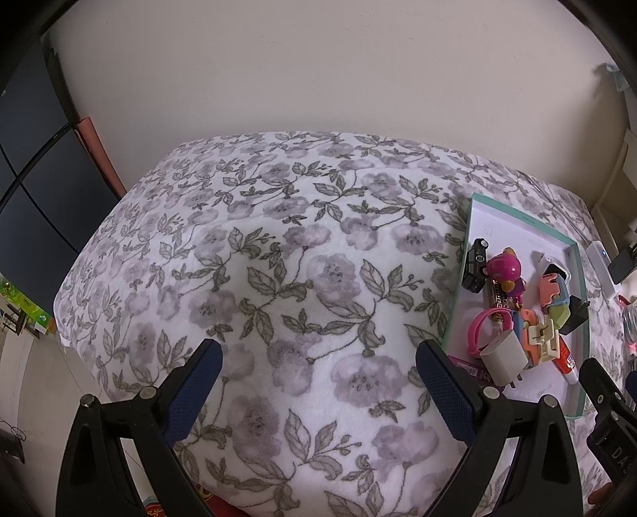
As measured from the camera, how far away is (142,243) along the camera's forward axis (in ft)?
1.327

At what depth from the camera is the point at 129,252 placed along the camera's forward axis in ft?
1.304

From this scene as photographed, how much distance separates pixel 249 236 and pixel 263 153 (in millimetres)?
270

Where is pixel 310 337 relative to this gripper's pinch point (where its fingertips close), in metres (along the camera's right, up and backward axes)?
(-0.008, -0.035, -0.134)

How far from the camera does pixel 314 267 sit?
31.5cm

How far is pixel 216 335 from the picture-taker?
0.278 meters

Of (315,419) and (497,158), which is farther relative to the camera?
(497,158)

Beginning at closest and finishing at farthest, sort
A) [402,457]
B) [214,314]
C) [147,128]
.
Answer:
[402,457] < [214,314] < [147,128]

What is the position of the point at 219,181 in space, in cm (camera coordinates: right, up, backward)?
(-21.2, 19.9, -47.3)

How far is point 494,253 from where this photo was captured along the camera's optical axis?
28.5 centimetres

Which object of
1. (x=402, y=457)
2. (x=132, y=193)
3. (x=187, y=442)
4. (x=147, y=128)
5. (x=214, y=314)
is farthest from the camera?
(x=147, y=128)

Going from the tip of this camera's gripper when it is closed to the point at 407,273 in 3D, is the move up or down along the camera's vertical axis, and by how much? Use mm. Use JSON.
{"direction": "up", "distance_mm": 34}

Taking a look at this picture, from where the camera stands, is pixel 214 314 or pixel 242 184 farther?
pixel 242 184

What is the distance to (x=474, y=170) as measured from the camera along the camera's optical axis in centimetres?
39.6

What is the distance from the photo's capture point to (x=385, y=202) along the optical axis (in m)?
0.365

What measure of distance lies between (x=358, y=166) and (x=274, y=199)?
0.172 metres

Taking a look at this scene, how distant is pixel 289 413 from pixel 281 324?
0.102 meters

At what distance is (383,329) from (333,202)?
0.218 meters

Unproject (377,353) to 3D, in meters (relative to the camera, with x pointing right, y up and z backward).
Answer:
(0.064, -0.084, -0.244)

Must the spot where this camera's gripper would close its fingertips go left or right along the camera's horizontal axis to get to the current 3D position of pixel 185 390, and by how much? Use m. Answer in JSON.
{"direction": "left", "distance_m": 0.049}

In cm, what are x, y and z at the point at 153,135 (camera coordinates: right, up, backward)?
(-70.3, 59.4, -75.2)

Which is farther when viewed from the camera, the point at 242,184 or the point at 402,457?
the point at 242,184

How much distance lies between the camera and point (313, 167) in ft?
1.461

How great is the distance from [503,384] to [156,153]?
4.297 ft

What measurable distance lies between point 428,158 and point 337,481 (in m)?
0.547

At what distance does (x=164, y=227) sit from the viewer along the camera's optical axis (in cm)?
41.6

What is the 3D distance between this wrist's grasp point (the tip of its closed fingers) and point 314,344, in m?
0.136
